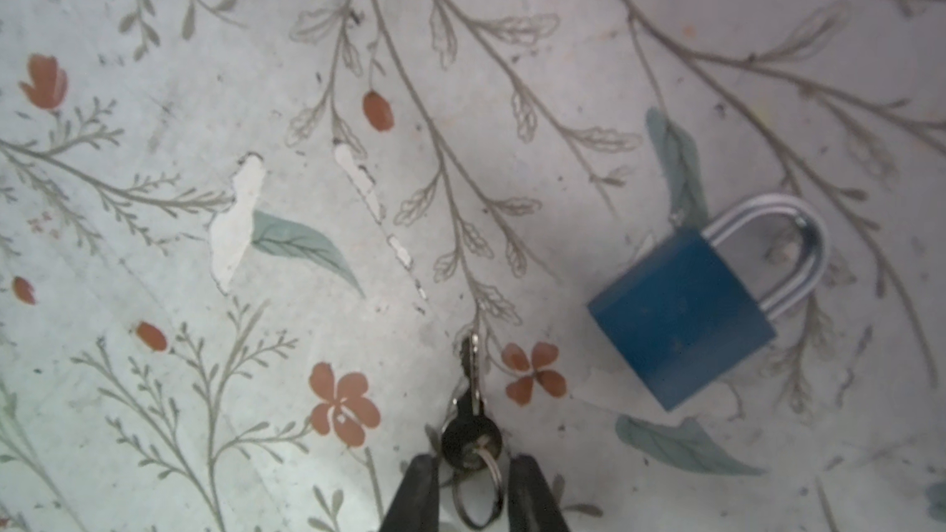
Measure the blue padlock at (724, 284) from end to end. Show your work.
Actual size ≈ 4.5 cm
Edges: (625, 358), (818, 216)
Size in the image = √((818 − 625)² + (358 − 216)²) = 240 px
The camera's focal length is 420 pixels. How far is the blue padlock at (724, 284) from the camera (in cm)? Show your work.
Distance = focal length × actual size / size in the image = 420 × 4.5 / 240 = 7.9 cm
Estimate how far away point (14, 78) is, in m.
0.098
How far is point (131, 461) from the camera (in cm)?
11.1
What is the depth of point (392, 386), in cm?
9.8
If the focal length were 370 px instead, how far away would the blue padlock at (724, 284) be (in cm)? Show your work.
Distance = focal length × actual size / size in the image = 370 × 4.5 / 240 = 6.9 cm
